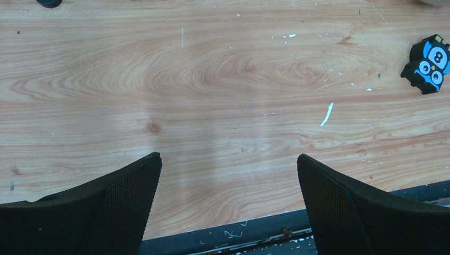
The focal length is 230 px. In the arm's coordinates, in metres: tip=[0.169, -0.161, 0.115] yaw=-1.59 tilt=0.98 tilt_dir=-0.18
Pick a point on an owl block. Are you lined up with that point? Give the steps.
Owl block: pixel (427, 67)
Spot straight below the gripper: (207, 154)
Error right in the image ≈ 0.282 m
Error up in the image ≈ 0.115 m
Image right, in the arm's axes = (cos(yaw), sin(yaw)) = (cos(-1.59), sin(-1.59)) = (-0.019, -1.000)
Image up, in the arm's axes = (-sin(yaw), cos(yaw)) = (1.000, -0.019)
Move = error right · image right + error up · image up = 0.282 · (-0.019, -1.000) + 0.115 · (1.000, -0.019) = (0.110, -0.284) m
Target = tip + move = (0.169, -0.161) + (0.110, -0.284) = (0.279, -0.445) m
Length of the move = √(0.110² + (-0.284)²) = 0.305 m
Lined up (within 0.02 m)? 0.305 ≥ 0.02, so no
